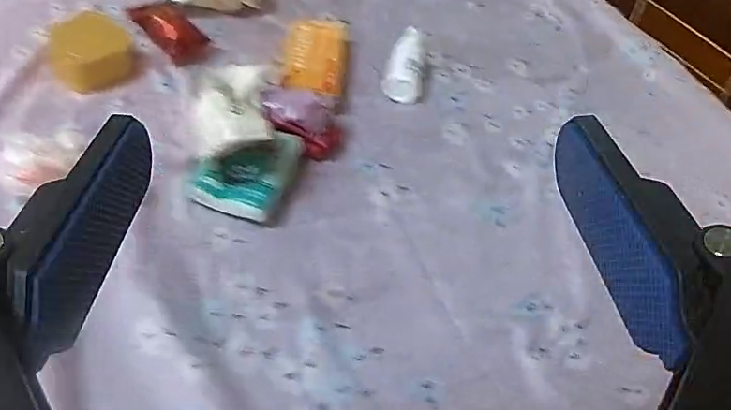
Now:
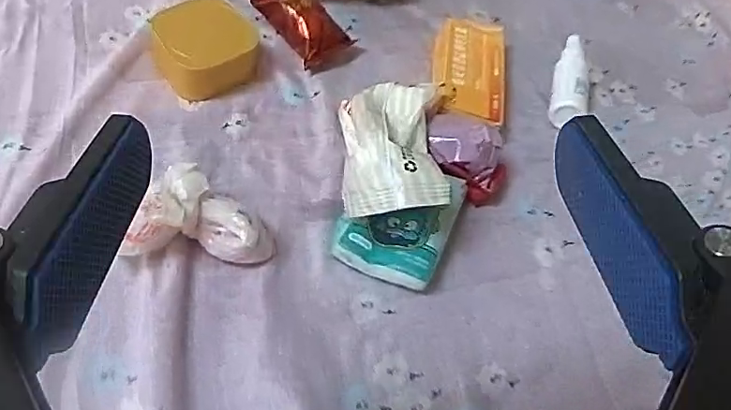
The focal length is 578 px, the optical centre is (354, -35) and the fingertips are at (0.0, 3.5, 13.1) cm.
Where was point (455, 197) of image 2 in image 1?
[290, 149]
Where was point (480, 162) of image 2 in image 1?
[310, 121]
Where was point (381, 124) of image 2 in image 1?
[223, 95]
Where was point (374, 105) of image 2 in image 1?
[219, 80]
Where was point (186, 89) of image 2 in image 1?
[77, 85]
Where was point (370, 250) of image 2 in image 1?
[220, 190]
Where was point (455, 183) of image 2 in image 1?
[291, 138]
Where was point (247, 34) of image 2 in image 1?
[125, 40]
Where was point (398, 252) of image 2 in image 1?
[242, 189]
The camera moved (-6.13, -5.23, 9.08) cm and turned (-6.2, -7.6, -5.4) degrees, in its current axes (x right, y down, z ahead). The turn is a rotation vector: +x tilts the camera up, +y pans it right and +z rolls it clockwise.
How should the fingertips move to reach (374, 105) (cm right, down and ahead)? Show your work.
In image 1: (219, 80)
Lens distortion: small
With the camera's turn undone = (219, 80) rotated by (6.2, 7.6, 5.4) degrees = (292, 5)
Parallax in y = 5 - 105 = -100 px
Pixels from centre = 5 - (-35) = 40 px
Depth = (focal length * move down - pixels from centre * move ahead) / parallax = (578 * (-5.23) - 40 * 9.08) / (-100) = (-3022.94 - 363.2) / (-100) = -3386.14 / (-100) = 33.9 cm
Right of the camera = (x - centre x) * depth / focal length = (374 - 354) * 33.9 / 578 = 1.2 cm
Down from the camera = (y - centre y) * depth / focal length = (105 - (-35)) * 33.9 / 578 = 8.2 cm
From the fingertips = (right, down, depth) - fingertips = (1.2, 8.2, 33.9) - (0.0, 3.5, 13.1) = (1.2, 4.7, 20.8) cm
Is that point where the fingertips would close? no
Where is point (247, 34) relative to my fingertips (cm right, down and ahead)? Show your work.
In image 1: (125, 40)
Lens distortion: noticeable, but triangulation still works here
With the camera's turn undone = (125, 40) rotated by (6.2, 7.6, 5.4) degrees = (208, -42)
Parallax in y = -42 - 34 = -76 px
Pixels from centre = -42 - (-35) = -7 px
Depth = (focal length * move down - pixels from centre * move ahead) / parallax = (578 * (-5.23) - (-7) * 9.08) / (-76) = (-3022.94 - (-63.56)) / (-76) = -2959.38 / (-76) = 38.9 cm
Right of the camera = (x - centre x) * depth / focal length = (247 - 354) * 38.9 / 578 = -7.2 cm
Down from the camera = (y - centre y) * depth / focal length = (34 - (-35)) * 38.9 / 578 = 4.6 cm
From the fingertips = (right, down, depth) - fingertips = (-7.2, 4.6, 38.9) - (0.0, 3.5, 13.1) = (-7.2, 1.1, 25.8) cm
Is that point where the fingertips would close? no
